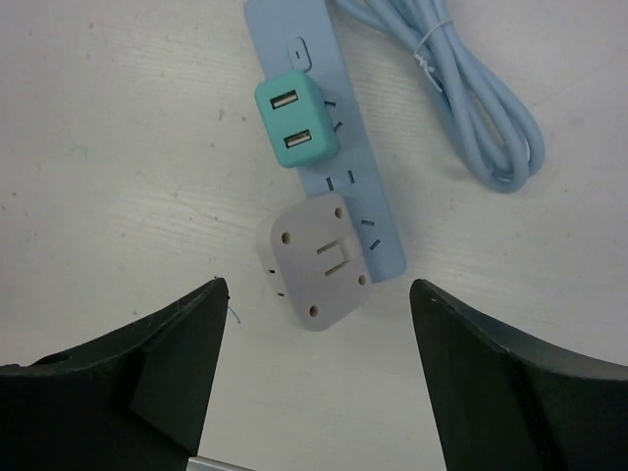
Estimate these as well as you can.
- What depth does the camera see the power strip near <365, 210> at in cm? Reply in plain English.
- Seen from the camera, the power strip near <365, 210> lies at a depth of 22.3 cm.
- What is the true 3D distance from the power strip near <365, 210> to the teal plug near <296, 122> in cm? Reply in plain English.
- The actual distance between the power strip near <365, 210> and the teal plug near <296, 122> is close to 7.1 cm.
- Tell me the distance from the camera to the spot at pixel <395, 446>. Answer in cm. Reply in plain English.
- The camera is separated from the spot at pixel <395, 446> by 29.1 cm.
- Compare the grey adapter near <321, 259> with the teal plug near <296, 122>: which one is closer to the camera? Reply in plain English.
- Of the grey adapter near <321, 259> and the teal plug near <296, 122>, the one in front from the camera's view is the teal plug.
- How far would I have to move to get from the spot at pixel <561, 37> to the spot at pixel <528, 157> in a straight line in cm? Reply in plain English.
- Measured in 3D, the distance from the spot at pixel <561, 37> to the spot at pixel <528, 157> is 7.5 cm.
- quick q: the spot at pixel <605, 332> under 10 cm from the cam? Yes or no?
- no
- So which is further, the spot at pixel <528, 157> or the spot at pixel <78, 43>? Reply in plain English.
- When the spot at pixel <528, 157> and the spot at pixel <78, 43> are compared by camera distance, the farther is the spot at pixel <78, 43>.
